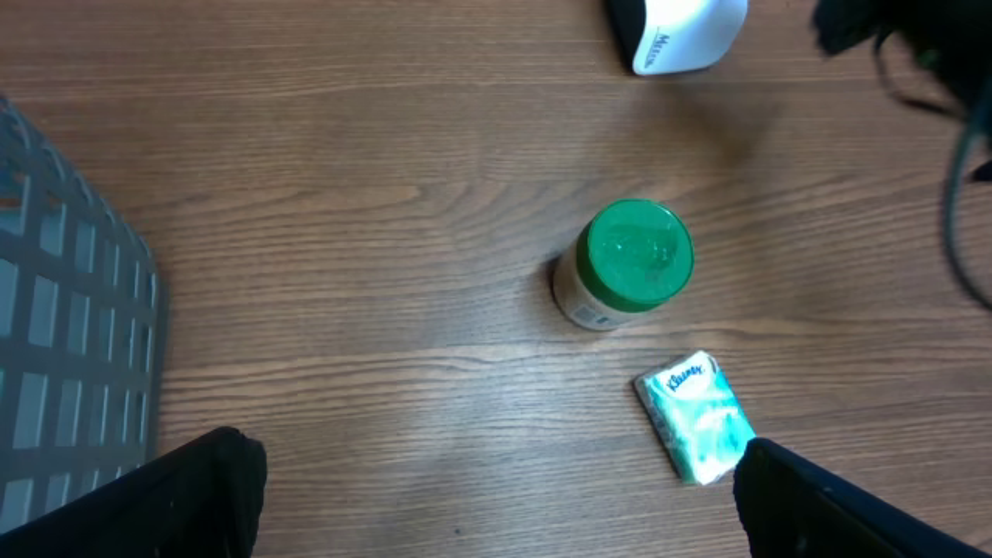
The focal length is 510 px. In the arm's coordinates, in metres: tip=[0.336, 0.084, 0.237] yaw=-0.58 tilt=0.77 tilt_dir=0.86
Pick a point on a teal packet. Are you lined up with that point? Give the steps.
Teal packet: at (687, 394)
Going straight down, the gripper lands at: (446, 443)
Offset right in the picture ≈ 0.154 m
Offset up in the picture ≈ 0.031 m
Picture right, in the arm's axes = (cos(yaw), sin(yaw)) = (cos(-0.58), sin(-0.58)) = (0.836, -0.548)
Picture up, in the arm's axes = (-sin(yaw), cos(yaw)) = (0.548, 0.836)
Move = offset right × picture right + offset up × picture up = 0.154 × (0.836, -0.548) + 0.031 × (0.548, 0.836) = (0.146, -0.058) m
Goal = tip + move = (0.336, 0.084) + (0.146, -0.058) = (0.482, 0.026) m
Distance to move = √(0.146² + (-0.058)²) = 0.157 m
Lined up (within 0.02 m)? 0.157 ≥ 0.02, so no
